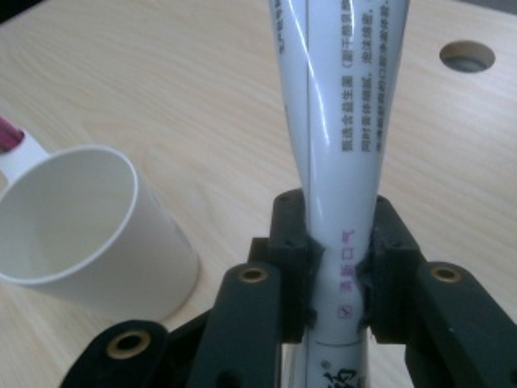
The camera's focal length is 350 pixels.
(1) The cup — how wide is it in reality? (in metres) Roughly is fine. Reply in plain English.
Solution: In reality, the cup is 0.08 m wide.
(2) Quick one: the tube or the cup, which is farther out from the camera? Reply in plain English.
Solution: Between the cup and the tube, the one lying at greater depth is the cup.
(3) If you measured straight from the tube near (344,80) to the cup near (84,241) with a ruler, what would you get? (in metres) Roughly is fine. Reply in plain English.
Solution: Taking depth into account, the tube near (344,80) and the cup near (84,241) are 0.22 m apart.
